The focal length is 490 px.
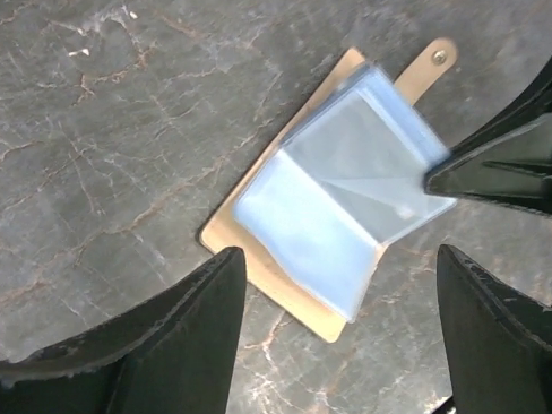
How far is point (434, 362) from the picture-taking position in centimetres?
33.4

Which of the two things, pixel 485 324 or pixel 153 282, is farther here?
pixel 153 282

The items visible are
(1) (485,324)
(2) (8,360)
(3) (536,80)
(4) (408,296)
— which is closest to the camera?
(1) (485,324)

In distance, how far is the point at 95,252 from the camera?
24.7 centimetres

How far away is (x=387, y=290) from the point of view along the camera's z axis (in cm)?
32.0

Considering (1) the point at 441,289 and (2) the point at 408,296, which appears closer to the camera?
(1) the point at 441,289

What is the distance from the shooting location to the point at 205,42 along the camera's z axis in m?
0.274

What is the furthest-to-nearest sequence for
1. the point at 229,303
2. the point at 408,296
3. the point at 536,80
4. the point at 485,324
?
the point at 408,296, the point at 536,80, the point at 229,303, the point at 485,324

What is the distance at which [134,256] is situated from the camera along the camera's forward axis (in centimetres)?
25.4

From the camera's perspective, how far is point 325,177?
290mm

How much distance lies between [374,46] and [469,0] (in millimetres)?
112

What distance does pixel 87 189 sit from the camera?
0.247 meters

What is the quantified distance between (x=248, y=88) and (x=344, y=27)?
84 mm

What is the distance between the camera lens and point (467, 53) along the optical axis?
36.4 cm

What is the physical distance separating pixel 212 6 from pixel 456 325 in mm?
230

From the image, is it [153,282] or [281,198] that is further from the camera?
[281,198]

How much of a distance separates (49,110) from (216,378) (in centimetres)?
17.7

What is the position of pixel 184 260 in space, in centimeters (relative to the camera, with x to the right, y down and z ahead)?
(-4.6, 2.8, 26.4)

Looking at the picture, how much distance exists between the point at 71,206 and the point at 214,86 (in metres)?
0.095

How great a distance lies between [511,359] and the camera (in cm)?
7.6

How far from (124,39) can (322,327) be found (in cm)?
19.3

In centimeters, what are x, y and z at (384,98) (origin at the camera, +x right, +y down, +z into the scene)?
(5.8, -5.8, 25.7)

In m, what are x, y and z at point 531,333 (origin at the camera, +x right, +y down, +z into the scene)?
(0.043, 0.021, 0.078)
